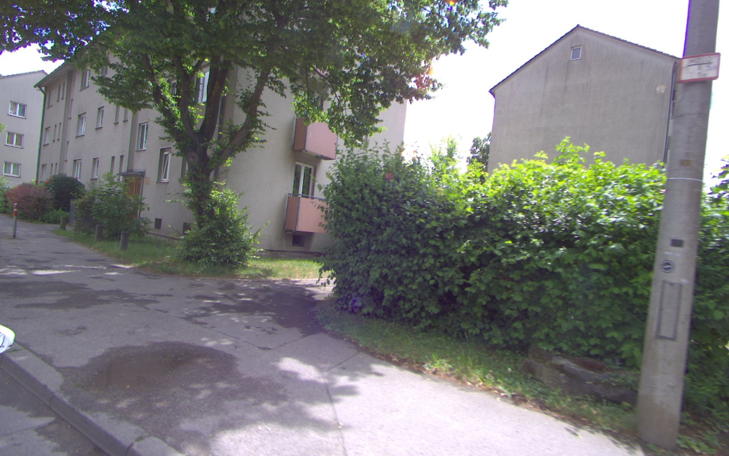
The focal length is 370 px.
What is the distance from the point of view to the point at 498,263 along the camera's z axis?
5282 millimetres

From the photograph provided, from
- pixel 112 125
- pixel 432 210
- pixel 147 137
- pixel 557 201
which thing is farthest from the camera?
pixel 112 125

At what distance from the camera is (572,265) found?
13.7ft

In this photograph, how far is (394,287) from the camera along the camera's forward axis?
17.6 feet

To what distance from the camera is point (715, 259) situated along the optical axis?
147 inches

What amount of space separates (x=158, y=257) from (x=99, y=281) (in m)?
2.33

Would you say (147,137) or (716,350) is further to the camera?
(147,137)

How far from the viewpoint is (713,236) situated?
380cm

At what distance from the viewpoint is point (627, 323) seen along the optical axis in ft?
13.1

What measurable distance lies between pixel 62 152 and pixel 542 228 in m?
29.9

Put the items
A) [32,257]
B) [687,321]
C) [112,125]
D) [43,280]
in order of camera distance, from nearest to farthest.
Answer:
[687,321] < [43,280] < [32,257] < [112,125]

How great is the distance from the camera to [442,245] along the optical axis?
5065 mm

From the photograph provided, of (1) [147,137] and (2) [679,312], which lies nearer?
(2) [679,312]

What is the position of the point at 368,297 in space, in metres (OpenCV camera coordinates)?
(0.03, 0.86, 5.62)

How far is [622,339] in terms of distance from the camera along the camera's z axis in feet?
12.9

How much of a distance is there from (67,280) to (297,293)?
12.4 ft

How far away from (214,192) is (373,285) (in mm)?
5817

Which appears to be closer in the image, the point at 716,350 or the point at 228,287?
the point at 716,350

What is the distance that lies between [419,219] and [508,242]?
46.6 inches

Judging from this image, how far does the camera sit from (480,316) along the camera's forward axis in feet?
16.1

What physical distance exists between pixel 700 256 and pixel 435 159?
4115 millimetres

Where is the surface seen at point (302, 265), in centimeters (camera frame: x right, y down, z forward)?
(-190, 79, 1117)

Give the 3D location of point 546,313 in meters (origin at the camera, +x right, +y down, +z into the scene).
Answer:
(2.15, 0.87, 4.48)
